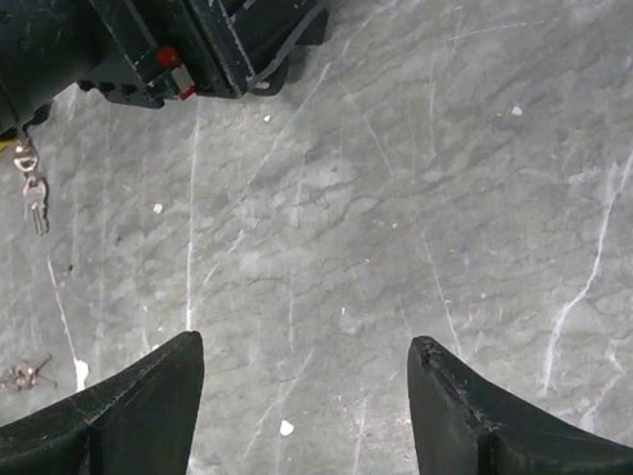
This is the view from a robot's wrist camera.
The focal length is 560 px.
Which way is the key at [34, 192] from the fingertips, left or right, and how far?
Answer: 211 mm left
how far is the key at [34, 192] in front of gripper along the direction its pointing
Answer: 228 mm
